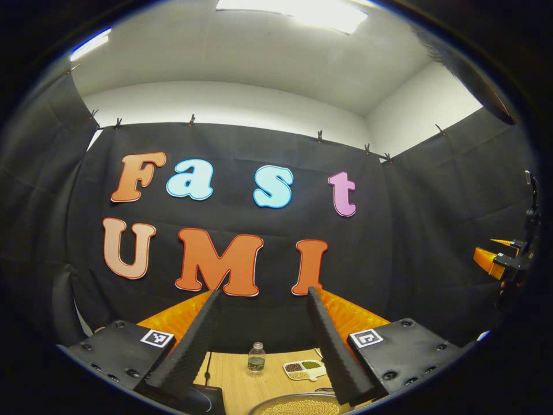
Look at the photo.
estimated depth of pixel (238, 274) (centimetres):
61.9
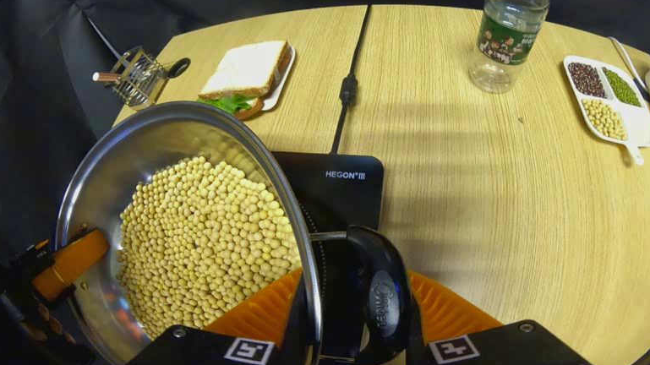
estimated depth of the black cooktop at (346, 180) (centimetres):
22.3
